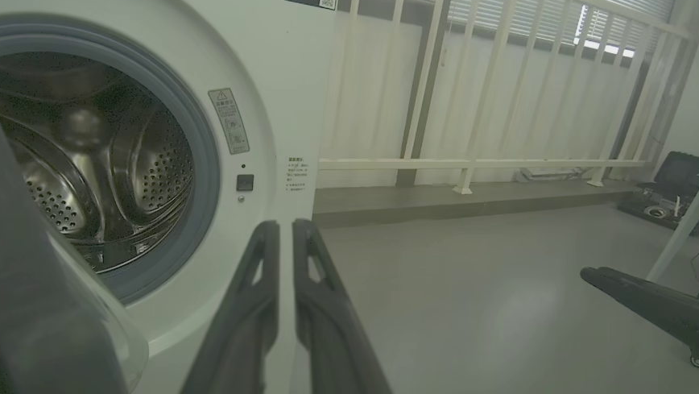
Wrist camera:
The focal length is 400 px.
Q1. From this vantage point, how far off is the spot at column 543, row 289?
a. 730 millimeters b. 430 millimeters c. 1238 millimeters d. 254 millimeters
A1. c.

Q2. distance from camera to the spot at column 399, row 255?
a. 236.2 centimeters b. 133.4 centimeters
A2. b.

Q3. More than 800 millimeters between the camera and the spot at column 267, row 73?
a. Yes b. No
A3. b.

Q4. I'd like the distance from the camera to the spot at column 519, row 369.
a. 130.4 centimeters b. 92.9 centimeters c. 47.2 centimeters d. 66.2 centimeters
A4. b.

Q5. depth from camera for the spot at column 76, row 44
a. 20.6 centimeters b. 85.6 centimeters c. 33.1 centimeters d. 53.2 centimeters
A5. c.

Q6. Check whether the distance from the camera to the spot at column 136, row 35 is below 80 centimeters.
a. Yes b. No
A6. a.

